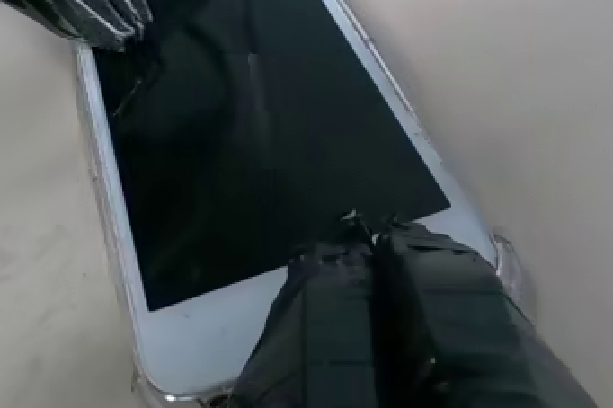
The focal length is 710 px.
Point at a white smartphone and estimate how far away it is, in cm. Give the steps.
Position in the image: (284, 72)
Edges: (101, 206), (389, 72)
Size in the image = √((389 − 101)² + (206 − 72)²) = 318 px
Actual size ≈ 5.5 cm
Depth = focal length × actual size / size in the image = 710 × 5.5 / 318 = 12.3 cm
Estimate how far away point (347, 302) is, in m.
0.07
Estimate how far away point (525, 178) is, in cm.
11.2
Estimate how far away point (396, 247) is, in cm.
8.5
